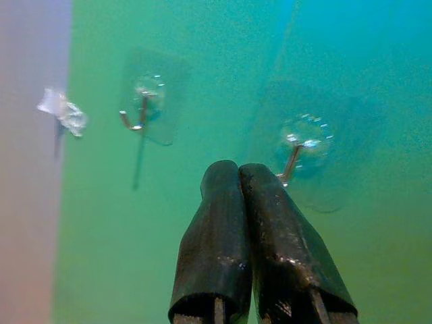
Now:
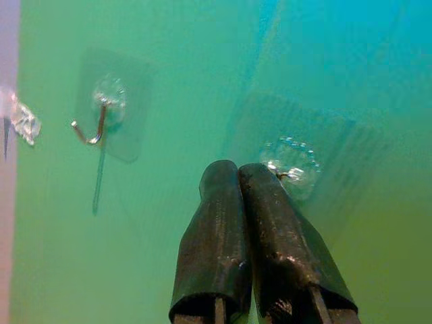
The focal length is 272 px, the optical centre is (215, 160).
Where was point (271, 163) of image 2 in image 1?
[289, 136]
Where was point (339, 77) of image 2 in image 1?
[345, 63]
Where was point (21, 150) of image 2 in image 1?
[68, 142]
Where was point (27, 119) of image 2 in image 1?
[74, 114]
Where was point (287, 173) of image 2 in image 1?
[303, 144]
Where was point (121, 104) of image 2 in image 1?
[160, 96]
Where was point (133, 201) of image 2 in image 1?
[171, 179]
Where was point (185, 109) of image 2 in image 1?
[216, 96]
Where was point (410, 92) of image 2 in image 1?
[403, 71]
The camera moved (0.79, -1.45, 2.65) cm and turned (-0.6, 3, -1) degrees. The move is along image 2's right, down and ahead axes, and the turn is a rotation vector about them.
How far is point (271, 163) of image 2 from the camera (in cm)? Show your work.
In image 1: (289, 136)
Lens distortion: small
With the camera's turn undone = (289, 136) rotated by (0.6, -3, 1) degrees = (274, 135)
Disparity in y = 135 - 163 = -28 px
Pixels from centre = 135 - 160 = -25 px
Depth = (focal length × move down - pixels from centre × move ahead) / disparity = (272 × (-1.45) - (-25) × 2.65) / (-28) = (-394.4 - (-66.25)) / (-28) = -328.15 / (-28) = 11.7 cm
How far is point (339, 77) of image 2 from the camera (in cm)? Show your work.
In image 1: (345, 63)
Lens distortion: small
With the camera's turn undone = (345, 63) rotated by (0.6, -3, 1) degrees = (330, 64)
Disparity in y = 64 - 77 = -13 px
Pixels from centre = 64 - 160 = -96 px
Depth = (focal length × move down - pixels from centre × move ahead) / disparity = (272 × (-1.45) - (-96) × 2.65) / (-13) = (-394.4 - (-254.4)) / (-13) = -140 / (-13) = 10.8 cm
